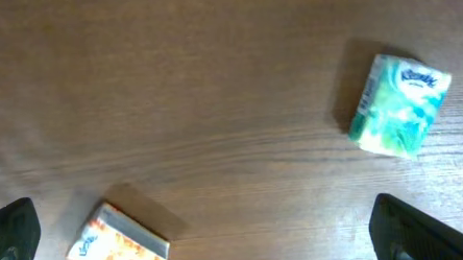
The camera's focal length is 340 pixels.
Operator: Is the gripper to the left of the teal tissue pack in the image? Answer in JSON.
Robot: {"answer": true}
Operator: Find the distance between the teal tissue pack and the camera. (in m) Answer in JSON.
Robot: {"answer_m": 0.253}
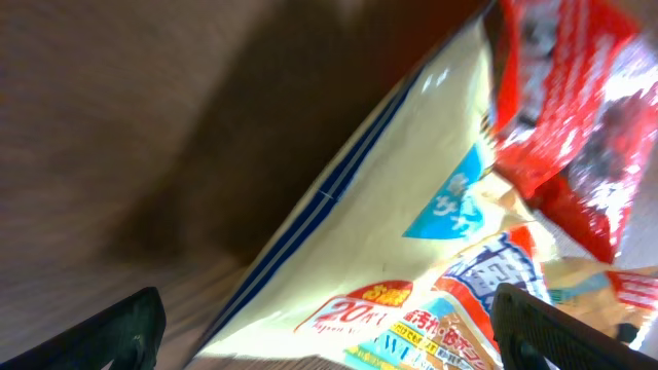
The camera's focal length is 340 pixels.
Operator: Is the gripper to the left of the packet @ (x=579, y=102) in the image? Answer in JSON.
Robot: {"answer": true}
Operator: Find the distance between the packet @ (x=579, y=102) and the camera. (in m) Answer in JSON.
Robot: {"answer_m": 0.152}
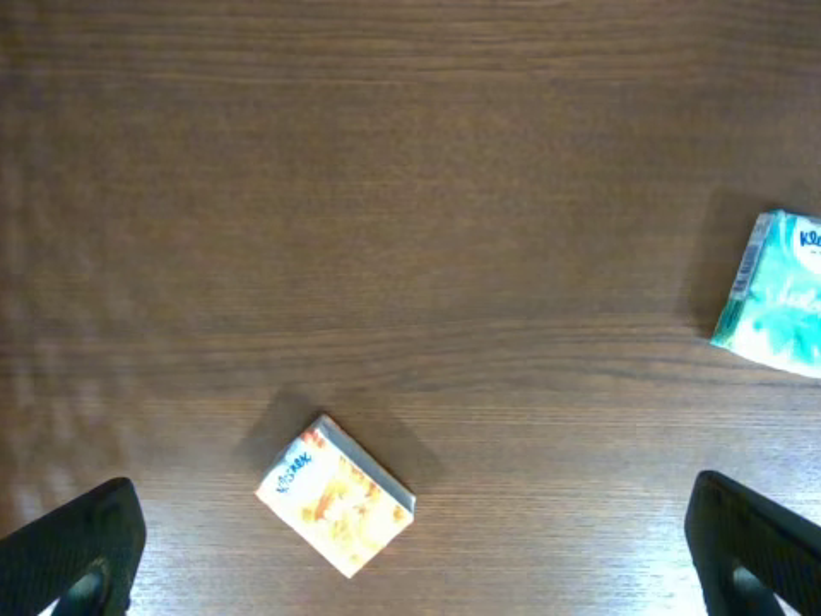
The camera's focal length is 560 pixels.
Operator: Is the gripper to the left of the green packet in the image? Answer in JSON.
Robot: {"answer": true}
Operator: Find the distance between the green packet and the camera. (in m) Answer in JSON.
Robot: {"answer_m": 0.277}
